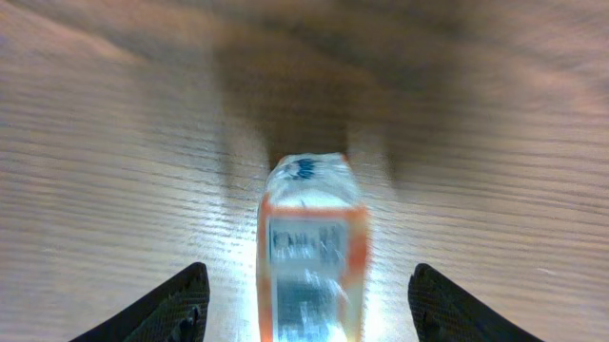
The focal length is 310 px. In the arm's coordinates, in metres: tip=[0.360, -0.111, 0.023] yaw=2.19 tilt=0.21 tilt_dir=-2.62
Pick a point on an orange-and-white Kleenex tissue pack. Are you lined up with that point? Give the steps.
Orange-and-white Kleenex tissue pack: pixel (311, 210)
Going straight down, the gripper lands at: (303, 280)
Gap right in the picture ~ 0.003 m
Gap up in the picture ~ 0.028 m
Picture right, in the arm's axes = (cos(yaw), sin(yaw)) = (cos(2.19), sin(2.19)) = (-0.580, 0.814)
Picture up, in the arm's axes = (-sin(yaw), cos(yaw)) = (-0.814, -0.580)
Move = gap right * picture right + gap up * picture up = 0.003 * (-0.580, 0.814) + 0.028 * (-0.814, -0.580) = (-0.025, -0.014) m
Target = tip + move = (0.360, -0.111) + (-0.025, -0.014) = (0.335, -0.125) m
Distance to move = sqrt((-0.025)**2 + (-0.014)**2) = 0.029 m
Lined up (within 0.02 m)? 0.029 >= 0.02, so no
